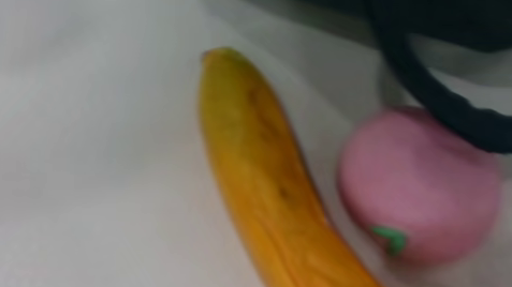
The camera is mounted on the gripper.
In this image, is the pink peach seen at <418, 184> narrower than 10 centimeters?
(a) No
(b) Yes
(b)
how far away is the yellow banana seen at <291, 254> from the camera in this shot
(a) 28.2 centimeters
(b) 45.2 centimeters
(a)
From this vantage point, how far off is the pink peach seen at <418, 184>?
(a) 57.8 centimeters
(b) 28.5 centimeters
(b)
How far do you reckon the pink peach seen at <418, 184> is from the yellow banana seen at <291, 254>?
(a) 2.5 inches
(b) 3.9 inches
(a)
